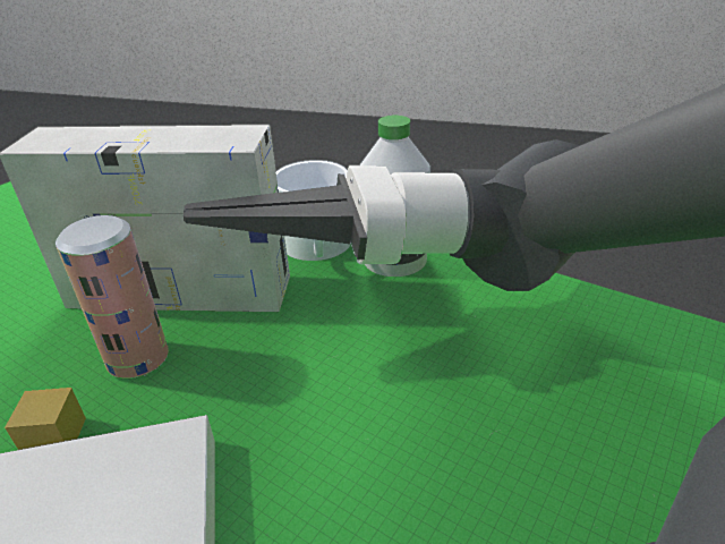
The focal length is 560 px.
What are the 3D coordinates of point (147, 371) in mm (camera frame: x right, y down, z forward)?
(-183, 84, 479)

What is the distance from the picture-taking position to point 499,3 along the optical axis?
233.8cm

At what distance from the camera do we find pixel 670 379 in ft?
1.507

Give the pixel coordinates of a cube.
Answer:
(45, 418)

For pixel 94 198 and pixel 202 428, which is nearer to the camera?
pixel 202 428

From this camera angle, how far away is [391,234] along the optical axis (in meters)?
0.415

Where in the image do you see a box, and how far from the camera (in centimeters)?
(153, 206), 49.0 centimeters

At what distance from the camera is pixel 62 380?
0.484m

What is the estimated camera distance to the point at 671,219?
29.3cm

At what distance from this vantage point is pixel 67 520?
0.343 meters

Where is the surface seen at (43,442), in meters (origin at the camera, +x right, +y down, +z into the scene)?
(-0.232, 0.124, 0.410)

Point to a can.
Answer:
(113, 295)

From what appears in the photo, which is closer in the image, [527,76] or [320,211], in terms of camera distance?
[320,211]

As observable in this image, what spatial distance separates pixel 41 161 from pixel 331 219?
256mm

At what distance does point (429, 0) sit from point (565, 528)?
2.445 meters

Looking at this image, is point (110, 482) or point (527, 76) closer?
point (110, 482)

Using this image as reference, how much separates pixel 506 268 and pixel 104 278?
12.34 inches

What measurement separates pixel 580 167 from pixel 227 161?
0.887ft

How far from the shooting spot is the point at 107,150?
0.468 meters

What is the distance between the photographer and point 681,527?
0.219 metres
